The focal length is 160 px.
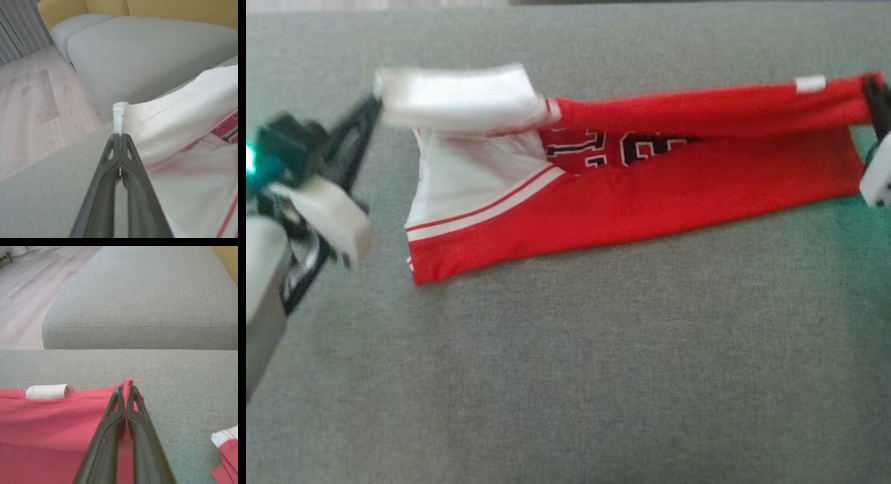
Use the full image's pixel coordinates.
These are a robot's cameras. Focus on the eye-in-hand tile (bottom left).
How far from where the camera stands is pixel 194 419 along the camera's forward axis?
0.170 m

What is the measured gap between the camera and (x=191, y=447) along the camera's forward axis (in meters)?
0.148

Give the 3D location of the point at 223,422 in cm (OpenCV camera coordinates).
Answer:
(11.1, 6.0, 16.3)

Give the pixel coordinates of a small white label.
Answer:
(45, 391)

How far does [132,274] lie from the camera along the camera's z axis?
19.94 inches

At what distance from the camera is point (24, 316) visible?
1.223 meters

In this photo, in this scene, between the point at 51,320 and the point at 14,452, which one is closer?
the point at 14,452

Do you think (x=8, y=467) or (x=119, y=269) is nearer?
(x=8, y=467)

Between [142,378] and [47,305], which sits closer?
[142,378]

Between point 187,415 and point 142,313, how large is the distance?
281 millimetres

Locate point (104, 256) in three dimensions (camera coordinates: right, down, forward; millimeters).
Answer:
(-57, -438, 686)

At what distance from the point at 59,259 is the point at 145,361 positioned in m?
2.446

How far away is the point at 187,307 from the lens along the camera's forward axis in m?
0.376

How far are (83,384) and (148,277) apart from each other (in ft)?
1.316

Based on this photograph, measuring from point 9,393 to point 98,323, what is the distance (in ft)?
0.911

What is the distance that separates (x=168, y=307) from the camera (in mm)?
383

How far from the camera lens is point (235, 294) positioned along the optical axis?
16.01 inches

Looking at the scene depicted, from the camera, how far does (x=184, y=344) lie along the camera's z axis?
368mm
